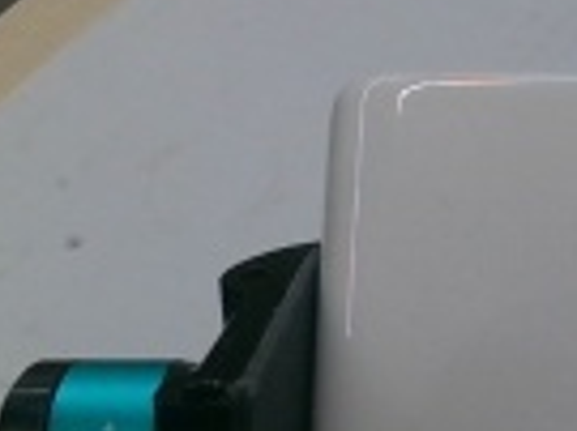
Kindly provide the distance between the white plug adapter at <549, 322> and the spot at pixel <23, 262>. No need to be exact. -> 0.30 m.
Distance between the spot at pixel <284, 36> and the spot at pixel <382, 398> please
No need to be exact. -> 0.33 m.
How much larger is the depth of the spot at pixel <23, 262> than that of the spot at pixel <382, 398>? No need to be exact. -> 0.27 m.
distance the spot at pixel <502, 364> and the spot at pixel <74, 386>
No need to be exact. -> 0.04 m.
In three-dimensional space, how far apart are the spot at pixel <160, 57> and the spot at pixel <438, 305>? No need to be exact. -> 0.34 m.
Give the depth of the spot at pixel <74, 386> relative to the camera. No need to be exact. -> 0.09 m.
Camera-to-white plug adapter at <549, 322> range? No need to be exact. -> 0.08 m.
